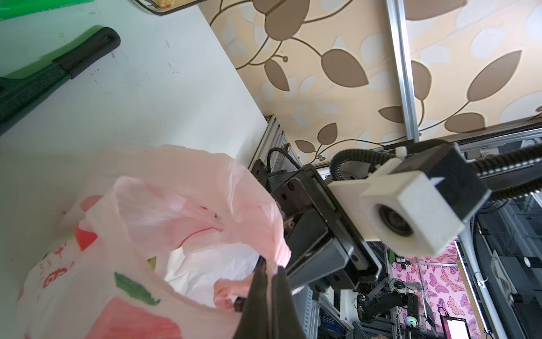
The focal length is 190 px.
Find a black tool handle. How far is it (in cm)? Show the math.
Location: (104, 40)
Opposite edges: (63, 69), (117, 33)
Size in pixels = sqrt((117 - 63)^2 + (69 - 33)^2) = 65 px
True size: about 9.9 cm
Depth = focal length * true size / size in pixels = 190 * 9.9 / 65 = 28.9 cm
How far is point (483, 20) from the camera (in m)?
0.408
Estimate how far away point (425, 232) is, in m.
0.080
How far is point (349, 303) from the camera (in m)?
0.862
